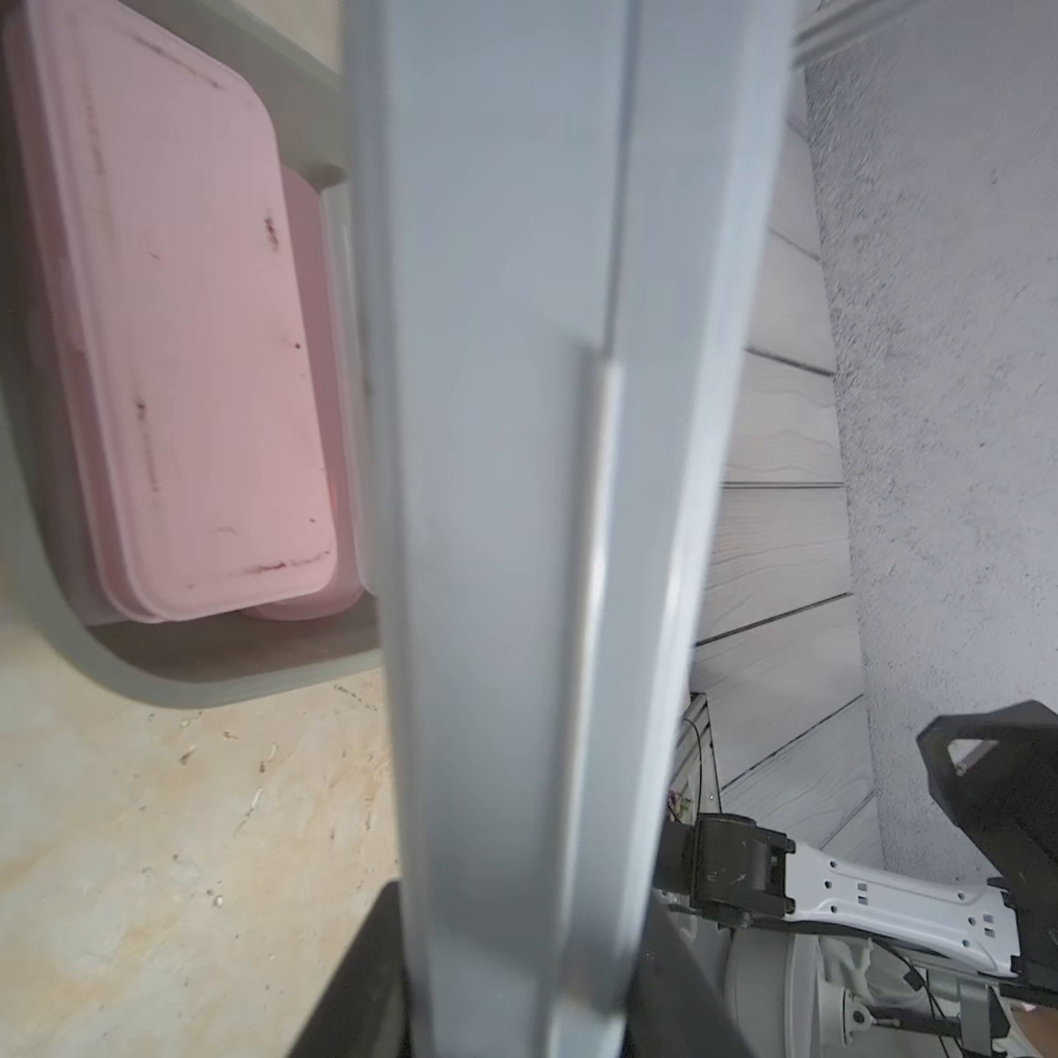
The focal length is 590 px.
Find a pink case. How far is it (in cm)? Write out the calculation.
Location: (157, 189)
Edge pixels: (52, 320), (296, 278)
Apparent span = √((296 - 52)² + (320 - 278)²) = 248 px
Real span ≈ 9.5 cm
Distance from the camera = focal length · real span / apparent span = 590 · 9.5 / 248 = 22.6 cm
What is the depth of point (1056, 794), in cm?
26.1
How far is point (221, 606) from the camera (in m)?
0.225
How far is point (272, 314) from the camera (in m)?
0.252
